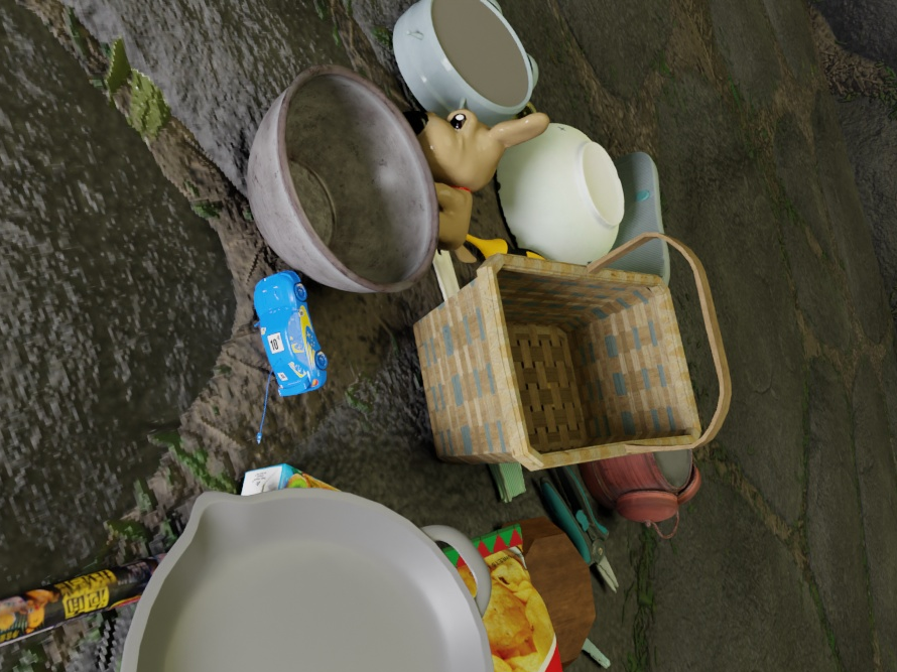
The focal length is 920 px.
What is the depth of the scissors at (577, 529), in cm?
81.1
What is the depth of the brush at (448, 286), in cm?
73.8
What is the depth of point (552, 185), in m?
0.840
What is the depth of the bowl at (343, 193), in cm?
59.0
